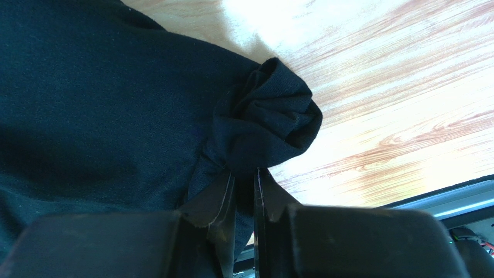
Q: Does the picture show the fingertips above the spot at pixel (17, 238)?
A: Yes.
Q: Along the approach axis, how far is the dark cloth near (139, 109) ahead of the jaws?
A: The dark cloth near (139, 109) is 0.5in ahead.
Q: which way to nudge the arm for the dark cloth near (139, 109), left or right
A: My answer: left.
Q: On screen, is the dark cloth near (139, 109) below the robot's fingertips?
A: No.
